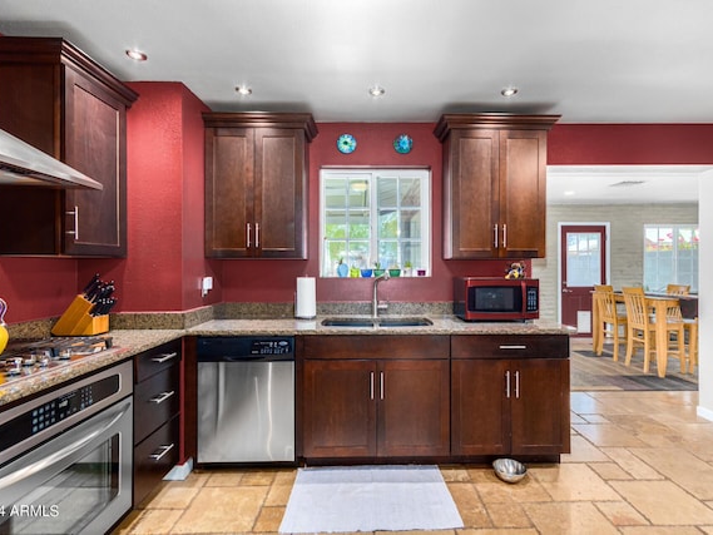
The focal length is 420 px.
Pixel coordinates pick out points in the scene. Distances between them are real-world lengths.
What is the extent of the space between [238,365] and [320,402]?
568mm

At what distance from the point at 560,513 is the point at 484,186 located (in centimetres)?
209

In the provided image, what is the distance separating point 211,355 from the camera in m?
2.66

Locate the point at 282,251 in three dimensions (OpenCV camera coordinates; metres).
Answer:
(-0.54, -0.12, 3.05)

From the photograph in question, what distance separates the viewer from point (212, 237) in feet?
10.0

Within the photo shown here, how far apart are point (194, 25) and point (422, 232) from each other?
2168 millimetres

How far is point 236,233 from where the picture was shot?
3.05 metres

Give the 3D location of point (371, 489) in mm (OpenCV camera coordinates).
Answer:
(91, 1307, 2446)

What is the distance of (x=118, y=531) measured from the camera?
2.12 metres

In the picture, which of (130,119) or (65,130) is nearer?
(65,130)

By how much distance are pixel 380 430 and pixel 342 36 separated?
2.32 metres

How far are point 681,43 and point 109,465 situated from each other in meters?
3.58

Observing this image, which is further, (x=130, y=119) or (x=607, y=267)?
(x=607, y=267)

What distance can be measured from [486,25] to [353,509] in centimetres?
262

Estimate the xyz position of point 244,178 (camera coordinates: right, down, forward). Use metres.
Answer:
(-0.80, -0.65, 3.04)

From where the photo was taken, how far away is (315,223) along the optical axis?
3430 millimetres

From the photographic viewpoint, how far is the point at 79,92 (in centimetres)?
227

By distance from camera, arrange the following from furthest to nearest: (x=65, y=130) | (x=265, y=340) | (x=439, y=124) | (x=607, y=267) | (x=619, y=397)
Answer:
(x=607, y=267) → (x=619, y=397) → (x=439, y=124) → (x=265, y=340) → (x=65, y=130)

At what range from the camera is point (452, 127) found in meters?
3.01

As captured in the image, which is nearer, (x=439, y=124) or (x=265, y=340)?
(x=265, y=340)

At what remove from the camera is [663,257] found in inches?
290

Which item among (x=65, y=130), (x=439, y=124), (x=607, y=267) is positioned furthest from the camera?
(x=607, y=267)

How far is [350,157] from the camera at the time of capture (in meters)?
3.43
